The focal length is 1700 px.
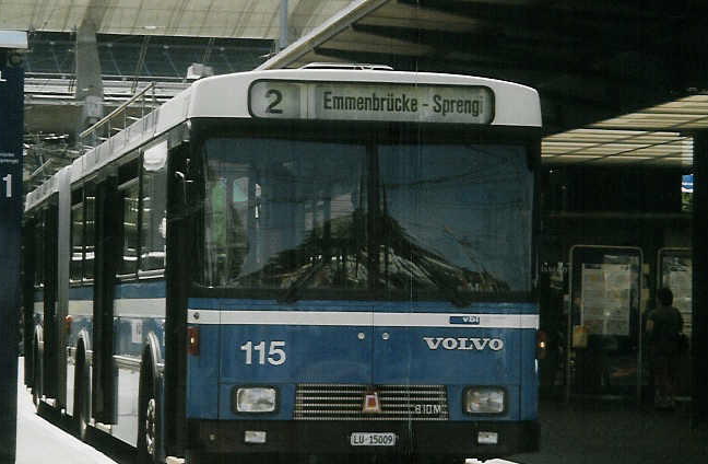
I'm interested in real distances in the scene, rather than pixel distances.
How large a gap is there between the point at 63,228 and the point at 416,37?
4.36 m

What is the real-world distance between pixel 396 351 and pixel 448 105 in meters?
1.71

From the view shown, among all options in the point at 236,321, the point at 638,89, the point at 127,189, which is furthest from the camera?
the point at 638,89

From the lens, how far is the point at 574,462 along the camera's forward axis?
49.3 feet

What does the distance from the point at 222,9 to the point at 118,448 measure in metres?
9.35

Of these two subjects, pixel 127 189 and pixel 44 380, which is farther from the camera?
pixel 44 380

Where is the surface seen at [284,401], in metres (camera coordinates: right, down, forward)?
(-0.45, 1.10, 11.05)

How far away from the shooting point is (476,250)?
1130 centimetres

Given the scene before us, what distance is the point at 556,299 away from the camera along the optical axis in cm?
2307

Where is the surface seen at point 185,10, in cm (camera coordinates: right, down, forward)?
(-215, -282, 2156)

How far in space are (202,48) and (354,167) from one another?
34.5 ft

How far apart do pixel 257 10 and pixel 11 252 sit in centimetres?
1437

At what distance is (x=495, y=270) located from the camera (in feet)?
37.2

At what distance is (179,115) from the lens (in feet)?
38.1

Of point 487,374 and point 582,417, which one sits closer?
point 487,374

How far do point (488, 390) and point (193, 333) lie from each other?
6.55ft

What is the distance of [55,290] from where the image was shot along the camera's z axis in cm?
1907

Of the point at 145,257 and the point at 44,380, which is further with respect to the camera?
the point at 44,380

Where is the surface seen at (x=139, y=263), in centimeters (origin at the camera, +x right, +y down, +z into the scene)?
(-166, 24, 1307)

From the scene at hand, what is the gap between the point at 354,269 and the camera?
1117cm

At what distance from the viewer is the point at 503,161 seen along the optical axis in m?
11.5

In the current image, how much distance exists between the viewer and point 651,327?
2174 centimetres

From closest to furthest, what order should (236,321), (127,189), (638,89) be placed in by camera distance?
(236,321) → (127,189) → (638,89)
